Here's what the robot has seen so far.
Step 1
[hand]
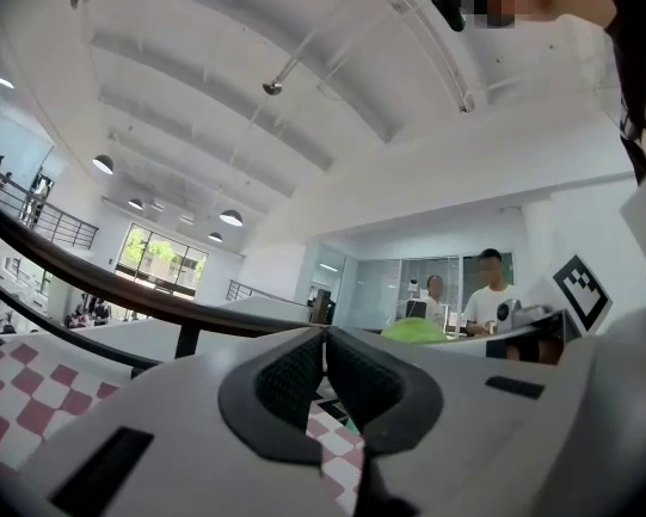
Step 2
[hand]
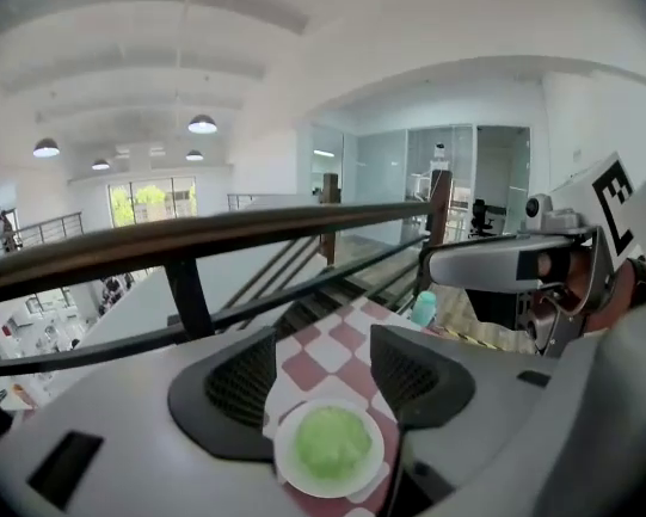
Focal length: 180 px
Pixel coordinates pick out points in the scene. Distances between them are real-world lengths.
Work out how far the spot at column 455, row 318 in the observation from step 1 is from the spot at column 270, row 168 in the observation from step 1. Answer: ~5.05 meters
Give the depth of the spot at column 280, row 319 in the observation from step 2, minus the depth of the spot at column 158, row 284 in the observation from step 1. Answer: -2.84 meters
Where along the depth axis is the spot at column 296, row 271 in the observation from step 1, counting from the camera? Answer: ~3.71 meters
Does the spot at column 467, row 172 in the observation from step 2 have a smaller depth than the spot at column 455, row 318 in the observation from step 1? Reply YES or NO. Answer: YES
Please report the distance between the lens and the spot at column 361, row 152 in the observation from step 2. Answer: ~3.86 meters
